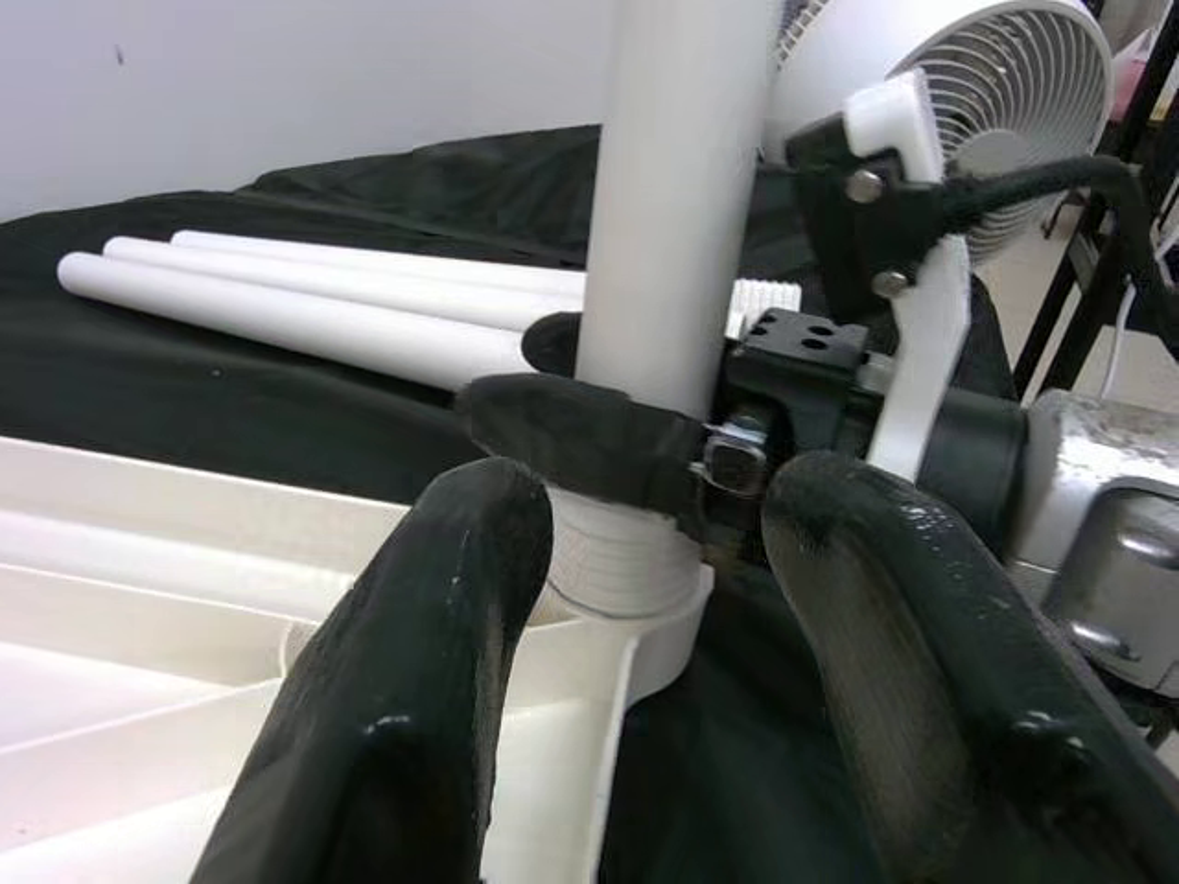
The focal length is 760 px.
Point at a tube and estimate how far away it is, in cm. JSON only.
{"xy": [431, 350], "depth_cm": 34.8}
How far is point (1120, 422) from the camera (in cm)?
15.3
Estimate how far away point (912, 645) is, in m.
0.06
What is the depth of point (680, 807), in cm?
21.5
